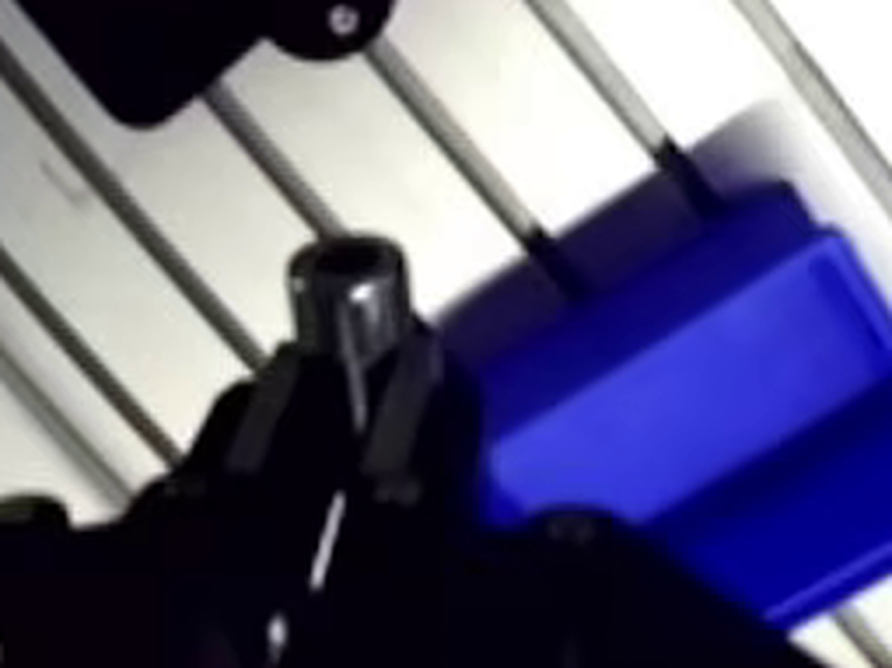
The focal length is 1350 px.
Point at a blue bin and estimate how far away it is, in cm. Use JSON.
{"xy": [722, 407], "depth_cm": 44.4}
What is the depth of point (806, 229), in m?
0.368
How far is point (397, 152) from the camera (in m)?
0.419
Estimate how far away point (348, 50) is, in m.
0.400
